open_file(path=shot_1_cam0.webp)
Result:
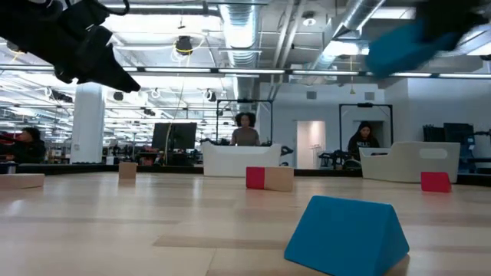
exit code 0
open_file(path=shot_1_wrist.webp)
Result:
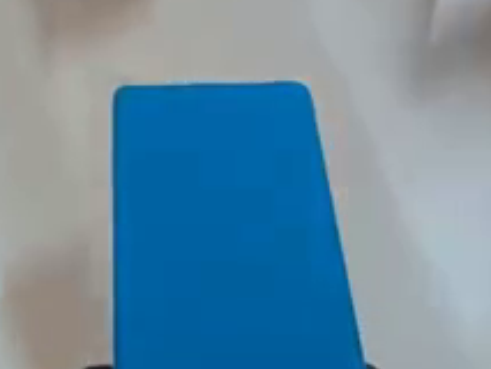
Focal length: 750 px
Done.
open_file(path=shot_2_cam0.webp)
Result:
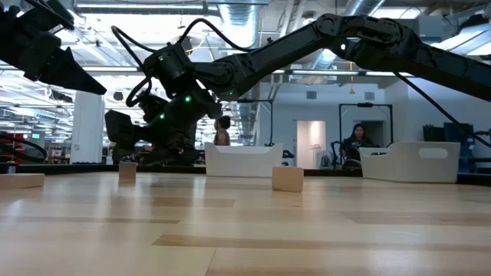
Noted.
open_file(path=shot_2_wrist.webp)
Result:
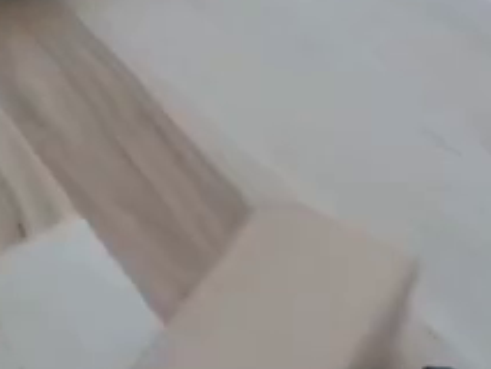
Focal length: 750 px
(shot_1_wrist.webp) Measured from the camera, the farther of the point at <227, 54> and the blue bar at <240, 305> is the point at <227, 54>.
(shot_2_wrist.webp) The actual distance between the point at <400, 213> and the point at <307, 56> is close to 0.061 meters.
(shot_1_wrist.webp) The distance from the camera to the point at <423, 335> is 0.240 meters.
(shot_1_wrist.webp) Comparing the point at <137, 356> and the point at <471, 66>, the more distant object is the point at <471, 66>.
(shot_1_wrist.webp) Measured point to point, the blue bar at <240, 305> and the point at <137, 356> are 0.013 meters apart.
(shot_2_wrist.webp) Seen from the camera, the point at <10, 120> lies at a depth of 0.203 meters.
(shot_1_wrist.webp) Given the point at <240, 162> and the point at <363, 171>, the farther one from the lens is the point at <363, 171>.
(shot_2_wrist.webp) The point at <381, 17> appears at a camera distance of 0.228 meters.
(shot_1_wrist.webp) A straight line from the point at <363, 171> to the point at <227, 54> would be 0.064 meters long.
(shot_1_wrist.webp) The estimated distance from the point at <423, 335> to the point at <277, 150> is 0.157 meters.
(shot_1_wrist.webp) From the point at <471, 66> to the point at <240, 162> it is 0.185 meters.
